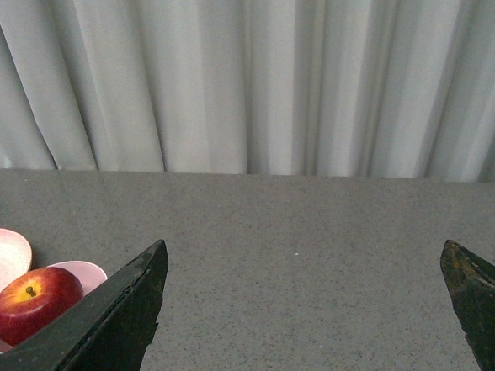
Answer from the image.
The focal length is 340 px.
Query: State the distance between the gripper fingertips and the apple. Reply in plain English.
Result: Measured from the fingertips, the apple is 34.0 cm away.
